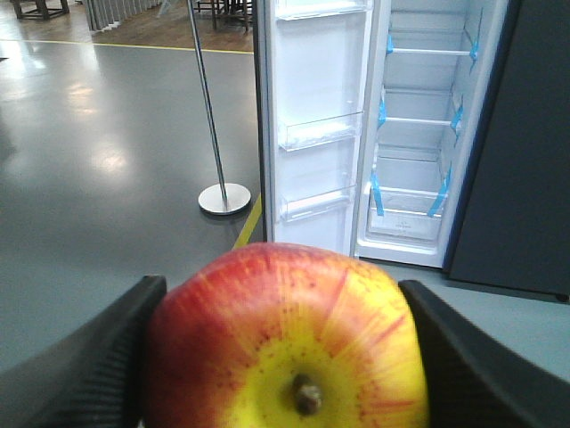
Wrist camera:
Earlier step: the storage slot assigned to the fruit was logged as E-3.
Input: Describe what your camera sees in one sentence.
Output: A red and yellow apple is held close to the camera between dark gripper fingers, with an open, empty refrigerator standing on a grey floor behind it.
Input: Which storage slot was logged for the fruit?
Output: Slot E-3
Input: Please compute the straight-line distance between the point at column 270, row 59 and the red apple at column 286, row 343. Reply in plain English.
Output: Around 3.9 feet.
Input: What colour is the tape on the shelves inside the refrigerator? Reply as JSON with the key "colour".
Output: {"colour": "blue"}
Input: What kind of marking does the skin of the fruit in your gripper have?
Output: Yellow and red streaks
